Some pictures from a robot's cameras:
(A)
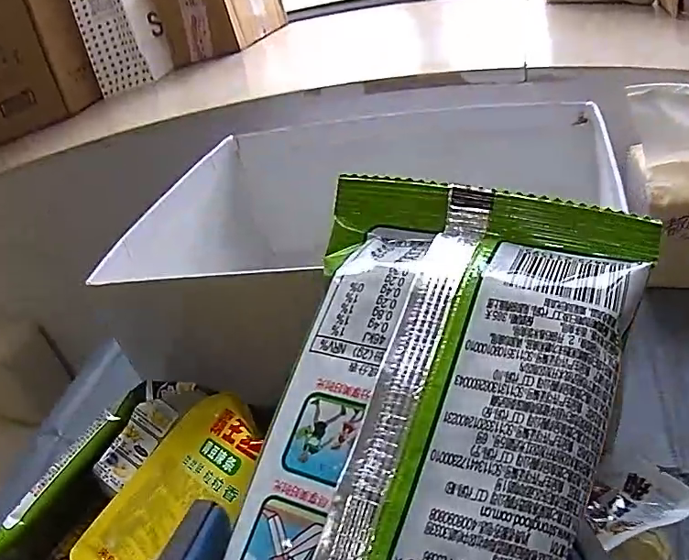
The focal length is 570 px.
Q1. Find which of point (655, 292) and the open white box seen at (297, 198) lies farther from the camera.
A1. the open white box seen at (297, 198)

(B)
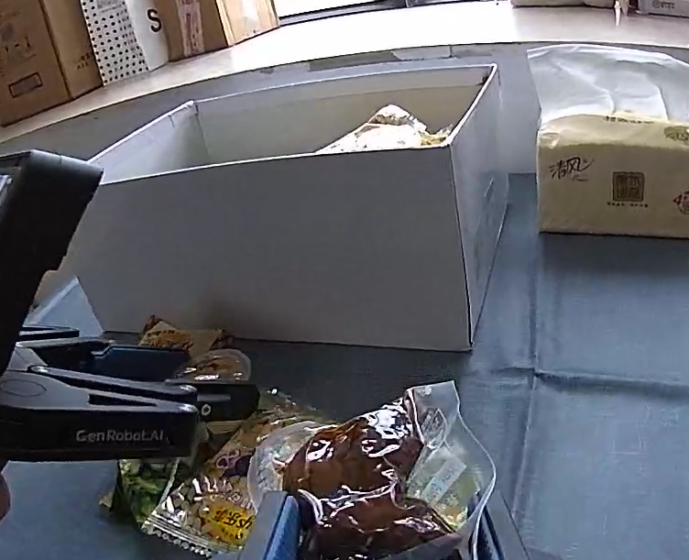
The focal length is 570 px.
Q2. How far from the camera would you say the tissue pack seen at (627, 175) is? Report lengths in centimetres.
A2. around 35.8 cm

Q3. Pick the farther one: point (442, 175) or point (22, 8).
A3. point (22, 8)

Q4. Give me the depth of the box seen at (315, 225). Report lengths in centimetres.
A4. around 29.6 cm

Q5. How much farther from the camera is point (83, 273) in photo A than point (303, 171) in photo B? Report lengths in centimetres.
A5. 45.1 cm

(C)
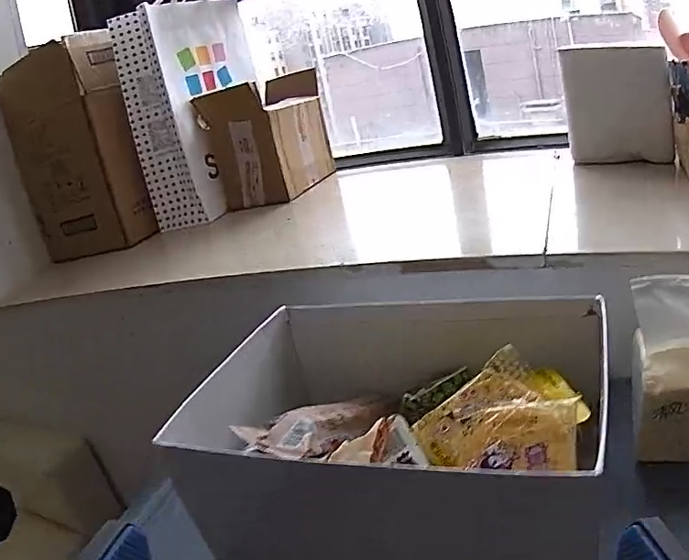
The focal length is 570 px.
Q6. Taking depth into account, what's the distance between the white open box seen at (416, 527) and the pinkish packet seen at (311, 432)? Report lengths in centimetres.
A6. around 12.4 cm

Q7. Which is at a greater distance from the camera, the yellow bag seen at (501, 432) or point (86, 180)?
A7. point (86, 180)

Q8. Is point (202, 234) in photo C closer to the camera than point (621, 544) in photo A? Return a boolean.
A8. false

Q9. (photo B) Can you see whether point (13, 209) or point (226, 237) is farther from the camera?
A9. point (226, 237)

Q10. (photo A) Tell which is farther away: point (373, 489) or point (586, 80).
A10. point (586, 80)

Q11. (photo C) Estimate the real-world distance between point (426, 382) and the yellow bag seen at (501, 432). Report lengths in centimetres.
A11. around 15.9 cm

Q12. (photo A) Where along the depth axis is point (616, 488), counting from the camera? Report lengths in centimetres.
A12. around 22.4 cm

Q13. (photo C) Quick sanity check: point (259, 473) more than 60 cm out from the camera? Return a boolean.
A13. false

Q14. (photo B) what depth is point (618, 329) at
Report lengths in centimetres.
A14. around 29.8 cm

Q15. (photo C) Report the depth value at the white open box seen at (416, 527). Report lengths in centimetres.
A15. around 29.4 cm

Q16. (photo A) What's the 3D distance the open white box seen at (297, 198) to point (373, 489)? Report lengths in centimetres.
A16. around 39.6 cm

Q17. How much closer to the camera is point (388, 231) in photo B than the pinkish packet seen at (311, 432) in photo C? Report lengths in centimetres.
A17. 11.2 cm

